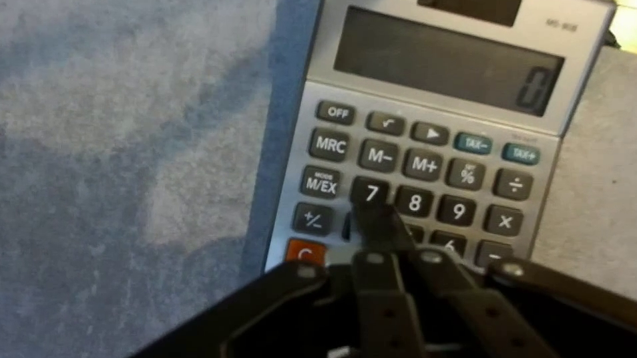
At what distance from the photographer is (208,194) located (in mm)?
191

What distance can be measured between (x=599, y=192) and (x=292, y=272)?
0.160 metres

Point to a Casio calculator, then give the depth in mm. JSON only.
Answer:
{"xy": [442, 103], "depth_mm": 188}

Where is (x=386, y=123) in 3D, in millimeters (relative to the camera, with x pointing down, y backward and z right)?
(-20, -183, 25)

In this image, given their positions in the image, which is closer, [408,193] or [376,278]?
[376,278]

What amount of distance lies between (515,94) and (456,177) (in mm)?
38

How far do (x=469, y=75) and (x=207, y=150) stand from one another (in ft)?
0.337

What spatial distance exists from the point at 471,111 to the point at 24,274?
0.183m

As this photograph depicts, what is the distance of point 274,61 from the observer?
19.2cm

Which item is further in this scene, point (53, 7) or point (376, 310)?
point (53, 7)

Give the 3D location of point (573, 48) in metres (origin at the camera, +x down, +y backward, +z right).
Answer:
(-0.047, -0.186, 0.092)

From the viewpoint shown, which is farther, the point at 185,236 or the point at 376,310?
the point at 185,236

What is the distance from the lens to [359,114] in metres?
0.183

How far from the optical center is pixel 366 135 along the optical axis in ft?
0.606

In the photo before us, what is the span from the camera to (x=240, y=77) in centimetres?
19.0

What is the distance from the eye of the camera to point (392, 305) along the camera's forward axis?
3.94 inches

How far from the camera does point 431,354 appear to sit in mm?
94

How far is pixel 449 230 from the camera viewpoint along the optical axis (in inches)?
7.58
